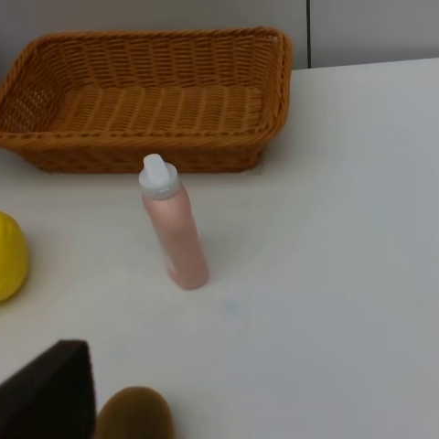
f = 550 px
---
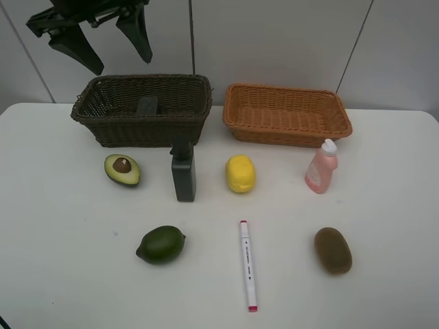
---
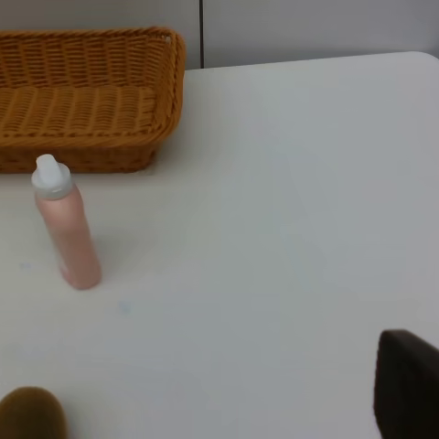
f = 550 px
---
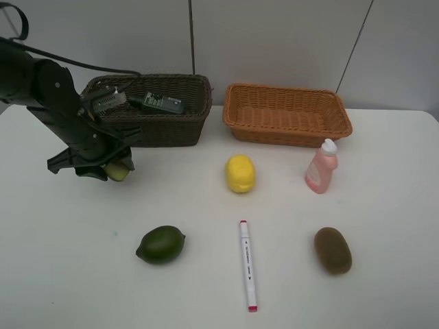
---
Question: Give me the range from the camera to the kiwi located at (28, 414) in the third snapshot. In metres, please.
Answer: 0.351

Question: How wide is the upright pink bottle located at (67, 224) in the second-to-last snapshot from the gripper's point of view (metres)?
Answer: 0.029

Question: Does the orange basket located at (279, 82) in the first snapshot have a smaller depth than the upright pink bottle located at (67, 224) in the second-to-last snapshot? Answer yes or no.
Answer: no

